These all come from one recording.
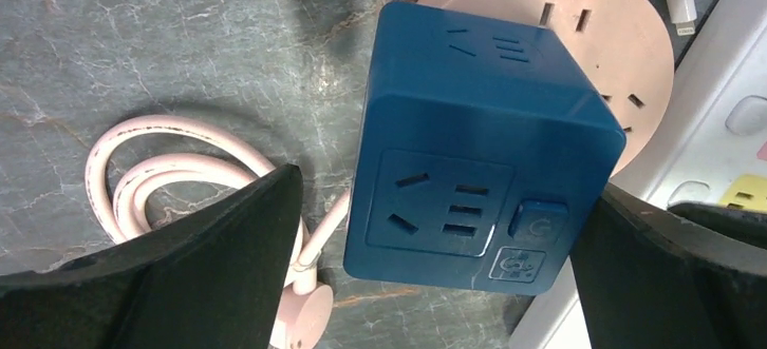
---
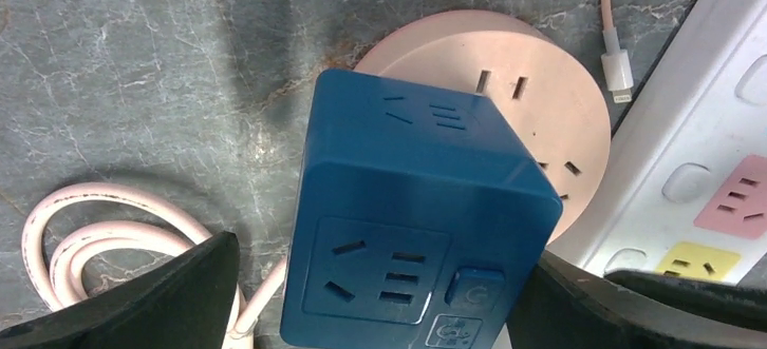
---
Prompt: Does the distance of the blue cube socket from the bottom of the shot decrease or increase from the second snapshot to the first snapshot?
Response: increase

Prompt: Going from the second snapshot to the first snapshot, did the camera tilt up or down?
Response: down

